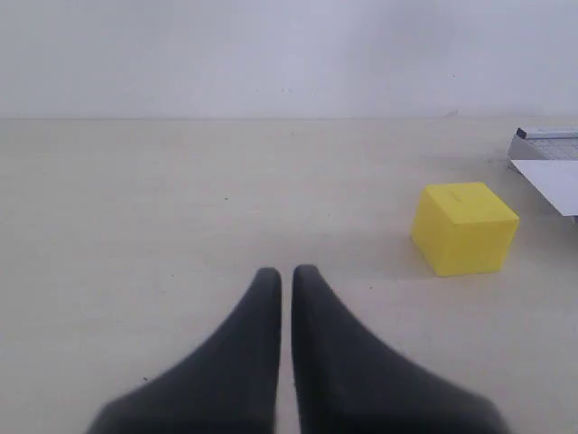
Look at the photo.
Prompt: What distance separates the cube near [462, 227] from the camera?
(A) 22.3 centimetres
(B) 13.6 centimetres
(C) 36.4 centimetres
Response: (C)

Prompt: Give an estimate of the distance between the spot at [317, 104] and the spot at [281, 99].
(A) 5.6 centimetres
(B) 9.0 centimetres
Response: (A)

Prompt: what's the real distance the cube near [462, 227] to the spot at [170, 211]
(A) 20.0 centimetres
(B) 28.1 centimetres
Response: (B)

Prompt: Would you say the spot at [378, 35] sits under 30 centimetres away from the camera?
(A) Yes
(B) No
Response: (B)

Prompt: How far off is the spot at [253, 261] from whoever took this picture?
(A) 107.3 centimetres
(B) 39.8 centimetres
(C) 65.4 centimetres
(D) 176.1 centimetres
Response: (B)

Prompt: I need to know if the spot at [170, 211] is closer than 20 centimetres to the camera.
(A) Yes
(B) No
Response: (B)

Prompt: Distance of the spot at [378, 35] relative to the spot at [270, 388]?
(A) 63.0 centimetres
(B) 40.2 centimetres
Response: (A)

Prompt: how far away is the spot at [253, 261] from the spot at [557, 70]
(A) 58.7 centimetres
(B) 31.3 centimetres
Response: (A)

